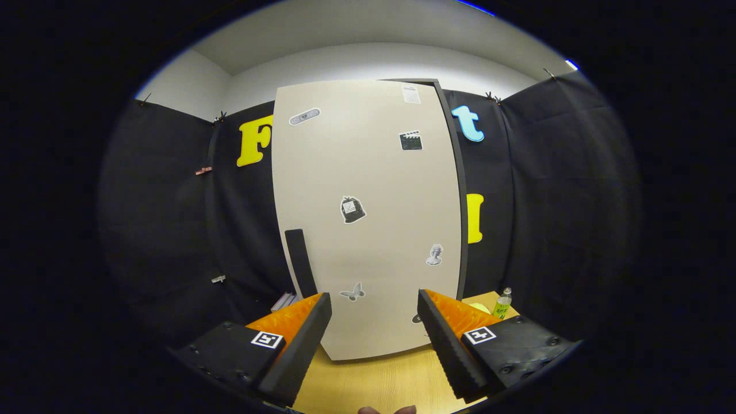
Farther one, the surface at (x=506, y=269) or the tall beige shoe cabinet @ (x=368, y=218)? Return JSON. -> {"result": "surface at (x=506, y=269)"}
